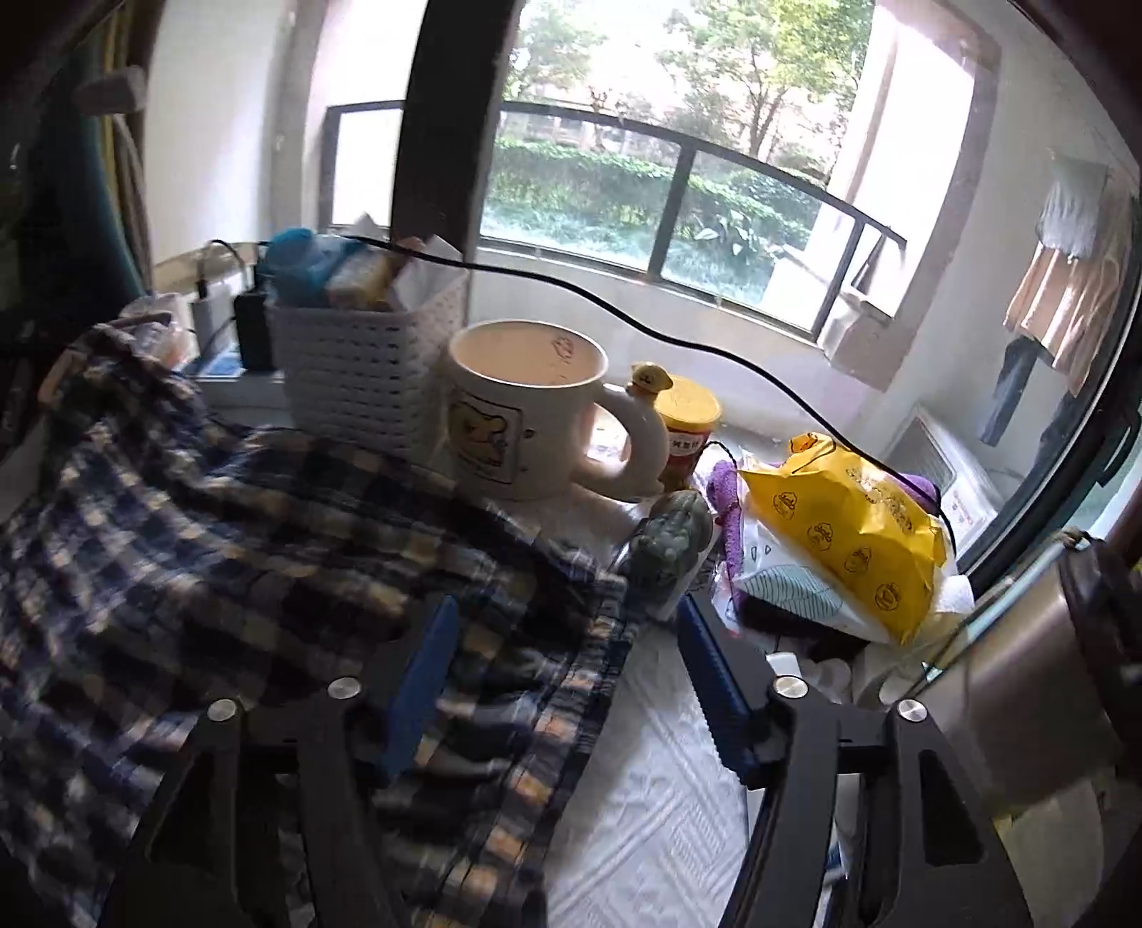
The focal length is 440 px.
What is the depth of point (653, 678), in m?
0.190
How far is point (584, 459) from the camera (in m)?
0.271
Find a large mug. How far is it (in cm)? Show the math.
Location: (522, 415)
Opposite edges: (448, 413), (655, 409)
Size in pixels = √((655 − 448)² + (413 − 409)²) = 207 px
Real size ≈ 11.7 cm
Distance = focal length × real size ÷ size in pixels = 440 × 11.7 ÷ 207 = 24.9 cm
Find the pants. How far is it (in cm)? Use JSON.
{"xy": [236, 543], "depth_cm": 17.8}
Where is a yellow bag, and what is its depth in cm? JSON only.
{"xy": [843, 529], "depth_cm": 20.1}
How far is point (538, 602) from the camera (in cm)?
18.8
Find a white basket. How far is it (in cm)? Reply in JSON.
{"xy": [365, 372], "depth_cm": 20.7}
